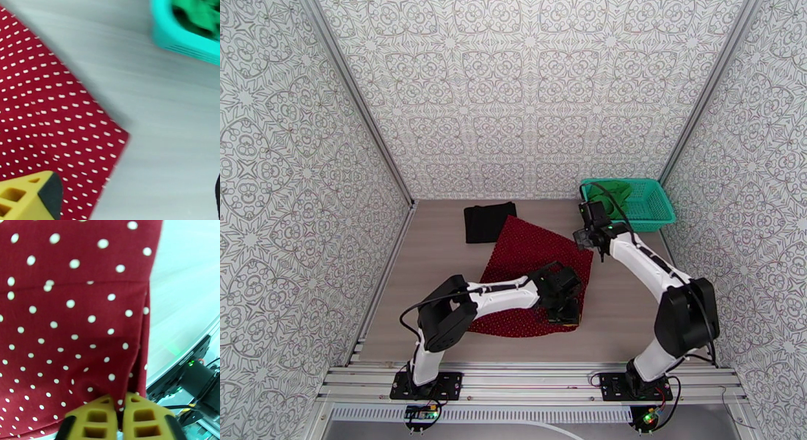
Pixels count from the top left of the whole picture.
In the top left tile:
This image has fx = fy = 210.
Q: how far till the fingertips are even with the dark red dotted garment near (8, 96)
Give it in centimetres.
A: about 11.4 centimetres
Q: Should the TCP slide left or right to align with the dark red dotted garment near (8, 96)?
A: left
